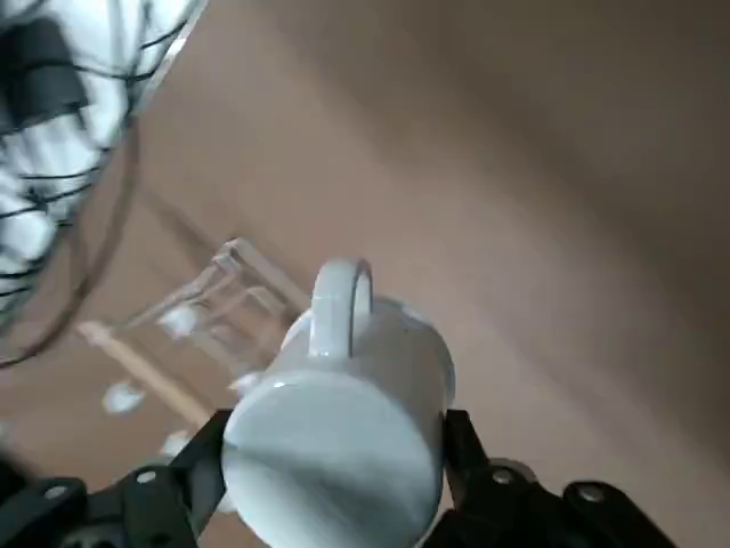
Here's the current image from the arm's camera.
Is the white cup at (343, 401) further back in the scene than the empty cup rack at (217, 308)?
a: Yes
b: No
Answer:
b
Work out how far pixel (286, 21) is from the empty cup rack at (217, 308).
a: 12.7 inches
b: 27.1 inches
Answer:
a
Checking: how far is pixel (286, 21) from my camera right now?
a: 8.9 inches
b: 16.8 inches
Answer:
b
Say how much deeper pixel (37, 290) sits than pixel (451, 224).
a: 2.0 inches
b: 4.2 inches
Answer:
b
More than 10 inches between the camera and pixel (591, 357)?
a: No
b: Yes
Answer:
b
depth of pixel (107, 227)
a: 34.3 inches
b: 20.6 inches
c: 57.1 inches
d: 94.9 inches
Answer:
b
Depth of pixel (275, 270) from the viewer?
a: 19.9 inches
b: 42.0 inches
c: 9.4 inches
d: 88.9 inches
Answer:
a
